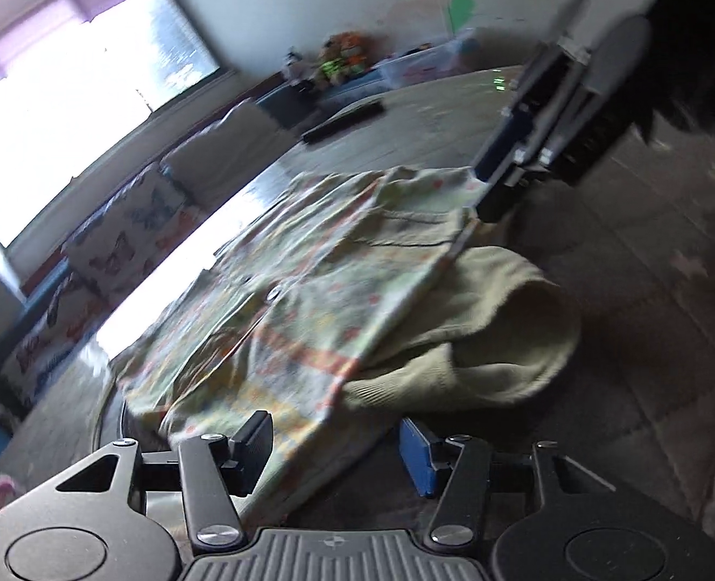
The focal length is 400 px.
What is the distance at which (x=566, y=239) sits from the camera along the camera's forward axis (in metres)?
0.21

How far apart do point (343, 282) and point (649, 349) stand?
6.98 inches

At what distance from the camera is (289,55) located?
207.7 centimetres

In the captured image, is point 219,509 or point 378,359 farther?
point 378,359

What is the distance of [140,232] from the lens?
1570 mm

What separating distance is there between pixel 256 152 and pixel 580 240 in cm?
188.3

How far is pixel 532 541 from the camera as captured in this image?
0.169 ft

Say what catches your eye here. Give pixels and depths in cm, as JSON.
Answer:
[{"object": "yellow garment", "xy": [484, 333], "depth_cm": 16.8}]

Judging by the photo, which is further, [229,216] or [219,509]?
[229,216]

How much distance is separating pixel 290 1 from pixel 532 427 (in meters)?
2.48

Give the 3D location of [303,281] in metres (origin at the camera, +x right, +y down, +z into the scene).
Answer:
(-0.036, -0.006, 0.271)

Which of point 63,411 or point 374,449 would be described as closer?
point 374,449

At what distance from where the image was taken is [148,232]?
1587 mm

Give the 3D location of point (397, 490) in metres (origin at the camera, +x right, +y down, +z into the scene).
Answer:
(0.017, 0.081, 0.149)

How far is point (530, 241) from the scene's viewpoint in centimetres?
22.4

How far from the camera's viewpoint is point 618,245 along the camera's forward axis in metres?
0.19

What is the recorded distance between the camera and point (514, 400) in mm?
140

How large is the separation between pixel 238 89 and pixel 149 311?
2746 mm
